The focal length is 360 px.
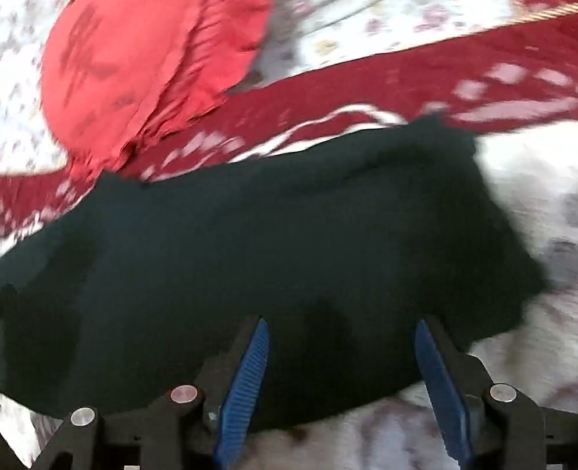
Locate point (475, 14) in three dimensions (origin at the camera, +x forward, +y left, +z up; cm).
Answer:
(29.8, -19.5, 24.3)

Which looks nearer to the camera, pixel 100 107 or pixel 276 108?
pixel 276 108

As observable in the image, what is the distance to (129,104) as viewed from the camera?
0.355 m

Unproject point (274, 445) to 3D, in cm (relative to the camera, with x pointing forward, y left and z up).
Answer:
(15.0, 1.0, -10.0)

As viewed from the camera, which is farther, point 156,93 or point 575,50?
point 156,93

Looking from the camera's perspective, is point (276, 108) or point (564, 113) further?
point (276, 108)

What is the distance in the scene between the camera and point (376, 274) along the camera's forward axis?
15.2cm

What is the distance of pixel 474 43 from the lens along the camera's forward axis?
0.223 meters

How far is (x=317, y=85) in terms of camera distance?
28.4 cm

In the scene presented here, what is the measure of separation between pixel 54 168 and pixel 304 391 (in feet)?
2.037

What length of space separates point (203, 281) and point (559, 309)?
16.5cm

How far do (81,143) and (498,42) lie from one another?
47.6 centimetres

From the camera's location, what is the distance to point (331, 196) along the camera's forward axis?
18.1 centimetres

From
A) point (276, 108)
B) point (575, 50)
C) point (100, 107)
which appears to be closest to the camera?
point (575, 50)

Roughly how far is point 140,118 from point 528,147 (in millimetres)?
367

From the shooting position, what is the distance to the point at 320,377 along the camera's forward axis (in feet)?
0.481

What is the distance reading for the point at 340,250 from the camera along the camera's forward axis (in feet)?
0.535

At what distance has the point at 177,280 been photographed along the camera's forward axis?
185 mm

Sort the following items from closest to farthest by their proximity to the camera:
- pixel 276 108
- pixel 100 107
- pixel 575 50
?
1. pixel 575 50
2. pixel 276 108
3. pixel 100 107

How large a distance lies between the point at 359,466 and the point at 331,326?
0.066 m

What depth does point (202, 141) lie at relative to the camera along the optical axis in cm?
31.0

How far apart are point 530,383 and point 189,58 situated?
15.24 inches

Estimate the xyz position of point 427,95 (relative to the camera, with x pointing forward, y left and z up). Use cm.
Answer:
(21.6, -9.2, 9.5)
